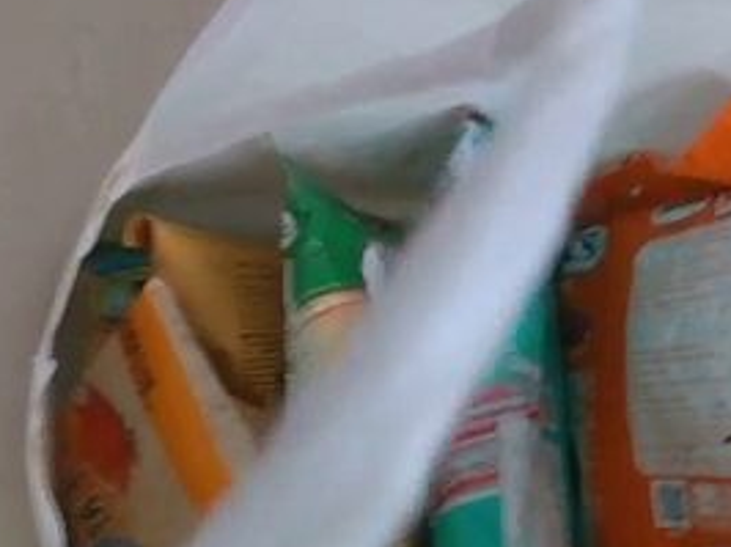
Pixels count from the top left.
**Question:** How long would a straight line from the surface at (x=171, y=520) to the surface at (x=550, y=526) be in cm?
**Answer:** 9.3cm

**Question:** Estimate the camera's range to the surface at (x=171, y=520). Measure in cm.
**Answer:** 26.7cm

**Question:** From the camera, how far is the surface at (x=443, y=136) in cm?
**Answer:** 28.1cm

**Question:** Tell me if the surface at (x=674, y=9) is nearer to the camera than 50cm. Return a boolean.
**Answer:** True

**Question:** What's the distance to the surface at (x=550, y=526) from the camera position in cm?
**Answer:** 27.1cm

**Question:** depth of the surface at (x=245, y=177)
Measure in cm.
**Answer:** 29.3cm

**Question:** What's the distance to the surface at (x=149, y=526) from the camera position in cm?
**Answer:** 27.4cm

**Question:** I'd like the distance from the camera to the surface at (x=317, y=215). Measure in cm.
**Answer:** 27.8cm

